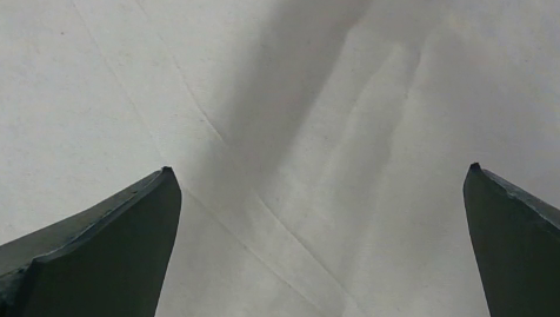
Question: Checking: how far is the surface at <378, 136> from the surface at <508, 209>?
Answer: 14.3 centimeters

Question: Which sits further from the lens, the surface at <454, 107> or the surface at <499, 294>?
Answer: The surface at <454, 107>

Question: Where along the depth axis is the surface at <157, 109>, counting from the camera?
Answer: 25.1 centimeters

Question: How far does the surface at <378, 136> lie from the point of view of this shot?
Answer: 25.3 centimeters

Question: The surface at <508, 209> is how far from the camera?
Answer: 11.2 centimeters

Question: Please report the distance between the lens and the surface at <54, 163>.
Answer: 25.6 centimeters

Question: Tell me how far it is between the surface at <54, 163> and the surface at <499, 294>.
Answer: 21.2 centimeters

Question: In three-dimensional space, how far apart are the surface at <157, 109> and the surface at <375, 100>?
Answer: 10.8 centimeters

